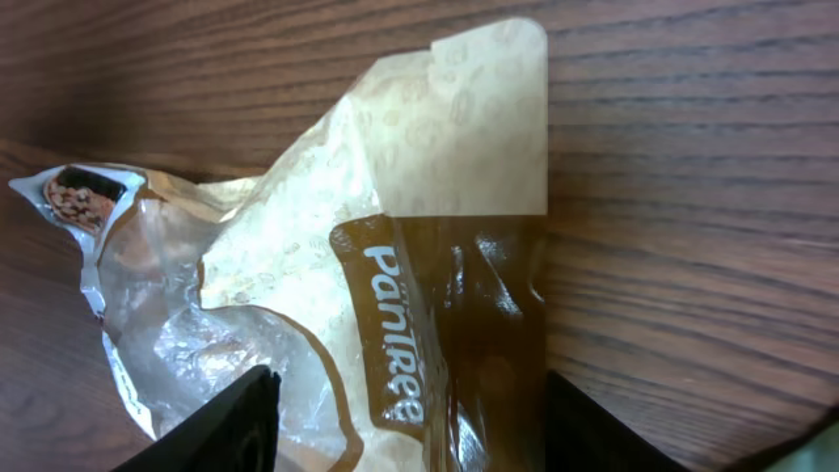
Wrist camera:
1. Please say if the packet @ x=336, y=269 is on the left or right of the tool.
Left
2. How much approach distance remains between the fingertips and the packet?
4.7 cm
